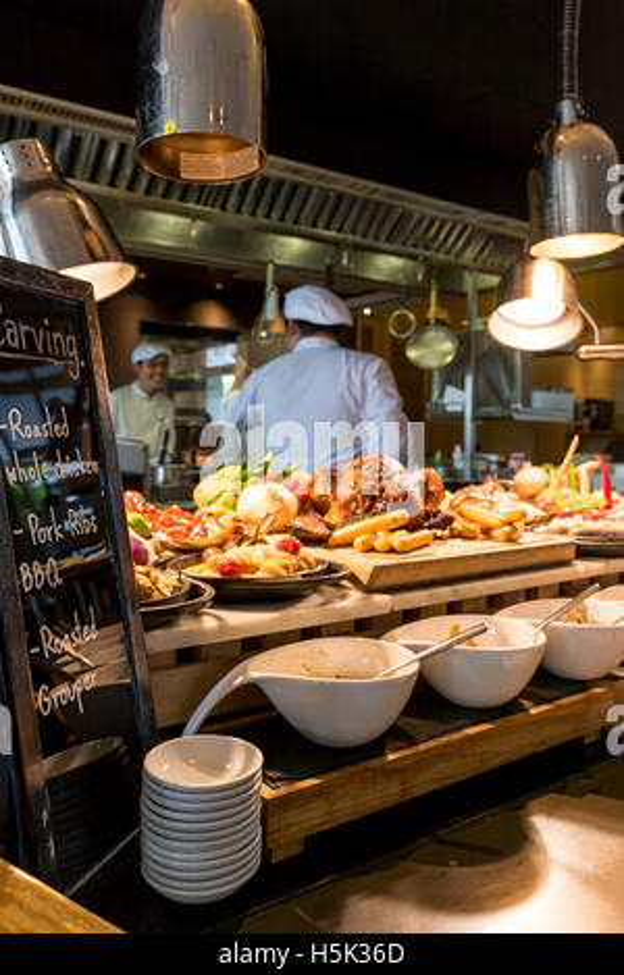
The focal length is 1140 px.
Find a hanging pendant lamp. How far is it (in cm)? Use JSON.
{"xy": [535, 306], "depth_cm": 266.8}
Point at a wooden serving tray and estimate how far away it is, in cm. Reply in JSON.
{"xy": [454, 560], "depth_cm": 178.7}
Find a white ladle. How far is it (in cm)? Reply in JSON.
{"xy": [435, 647], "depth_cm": 148.5}
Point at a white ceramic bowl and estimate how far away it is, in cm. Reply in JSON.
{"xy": [325, 689], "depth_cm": 140.4}
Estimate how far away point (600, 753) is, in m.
1.709
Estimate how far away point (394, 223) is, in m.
4.022
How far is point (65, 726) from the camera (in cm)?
131.2
